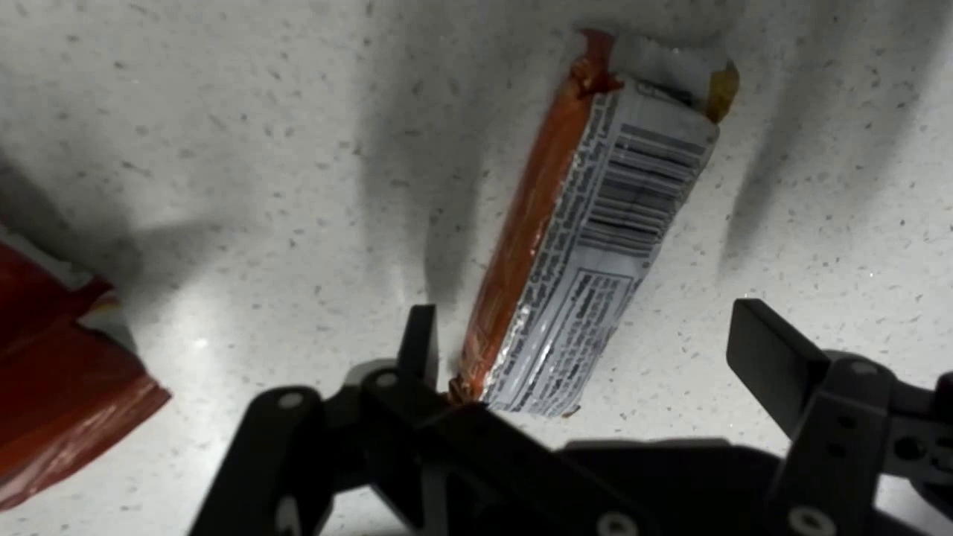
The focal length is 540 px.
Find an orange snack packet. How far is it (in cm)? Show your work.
Position in the image: (574, 246)
Opposite edges: (515, 411), (664, 46)
Apparent span = sqrt((664 - 515)**2 + (411 - 46)**2) = 394 px
True span ~ 10.9 cm
Depth = focal length * true span / apparent span = 540 * 10.9 / 394 = 14.9 cm
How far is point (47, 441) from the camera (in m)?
0.108
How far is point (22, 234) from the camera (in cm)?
13.6
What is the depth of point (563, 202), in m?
0.135
